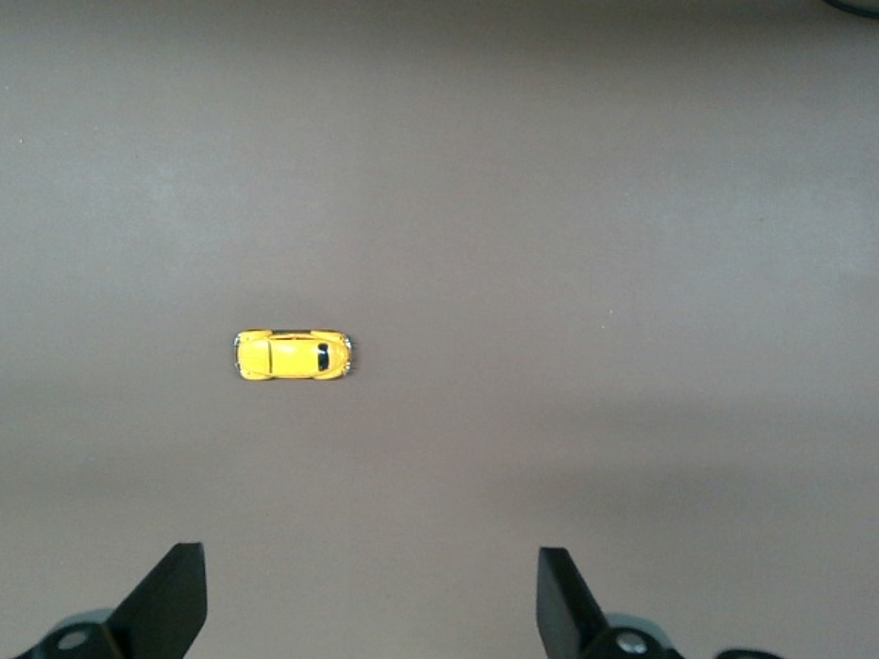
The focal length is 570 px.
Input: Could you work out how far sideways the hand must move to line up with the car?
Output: left: 7.5 centimetres
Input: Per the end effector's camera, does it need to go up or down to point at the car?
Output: up
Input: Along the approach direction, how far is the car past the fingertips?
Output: roughly 36.4 centimetres
